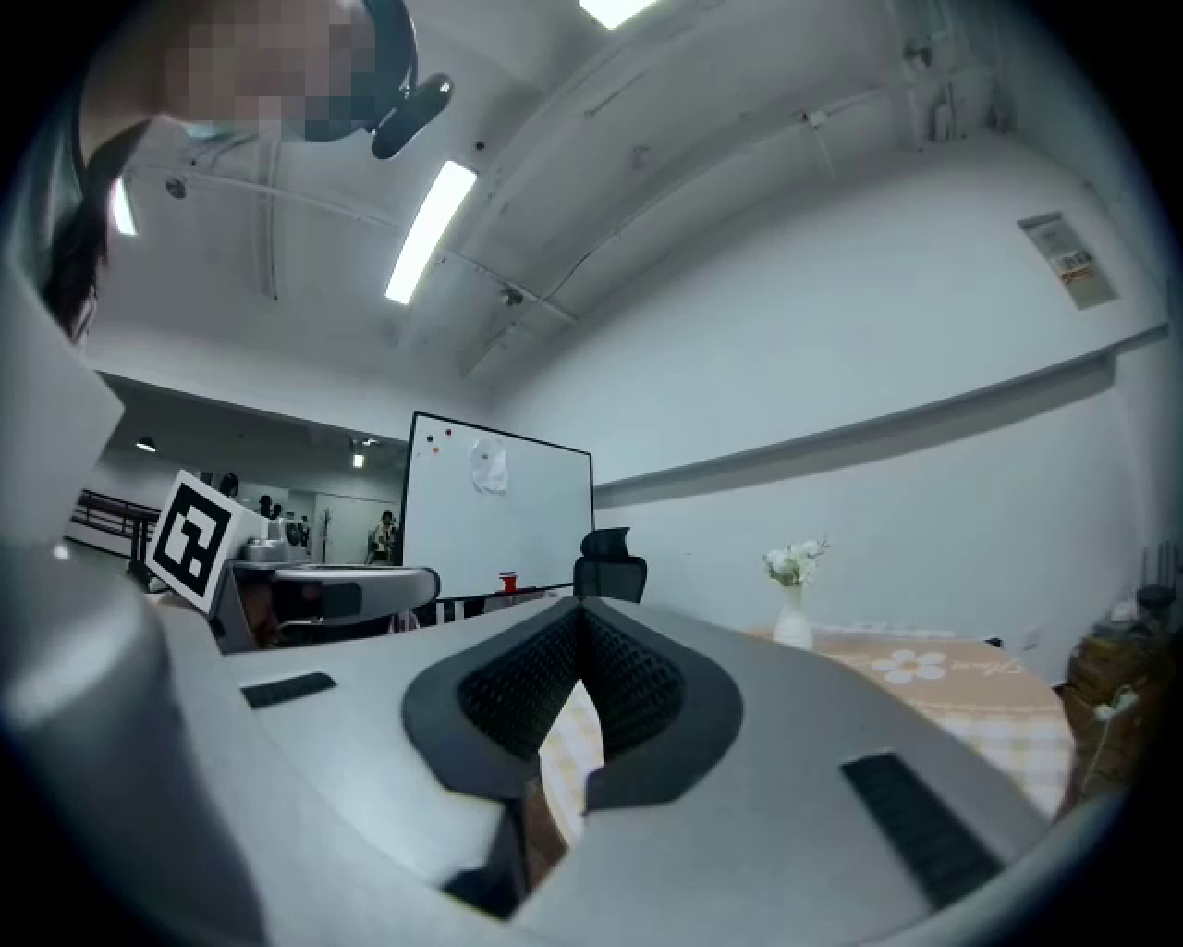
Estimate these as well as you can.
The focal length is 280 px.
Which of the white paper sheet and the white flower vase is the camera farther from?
white paper sheet
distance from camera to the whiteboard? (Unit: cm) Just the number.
156.0
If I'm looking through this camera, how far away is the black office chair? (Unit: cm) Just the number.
138.4
